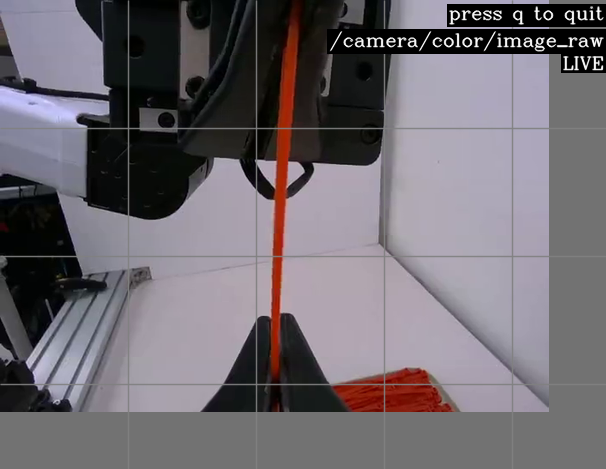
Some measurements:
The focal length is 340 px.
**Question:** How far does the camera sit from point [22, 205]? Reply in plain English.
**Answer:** Somewhere near 1489 millimetres.

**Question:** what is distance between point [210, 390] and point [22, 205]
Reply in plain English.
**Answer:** Somewhere around 1441 millimetres.

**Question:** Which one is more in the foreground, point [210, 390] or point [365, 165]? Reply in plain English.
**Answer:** Point [365, 165].

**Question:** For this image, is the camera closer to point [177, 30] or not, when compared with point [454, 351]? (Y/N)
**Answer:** Y

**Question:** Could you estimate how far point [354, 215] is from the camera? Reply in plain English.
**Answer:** Close to 889 millimetres.

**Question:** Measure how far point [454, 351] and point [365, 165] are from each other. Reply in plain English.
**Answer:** About 586 millimetres apart.

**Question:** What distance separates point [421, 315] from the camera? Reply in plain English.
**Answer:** The camera is 661 millimetres from point [421, 315].

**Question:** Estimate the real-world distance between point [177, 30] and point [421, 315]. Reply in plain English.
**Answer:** Straight line: 690 millimetres.

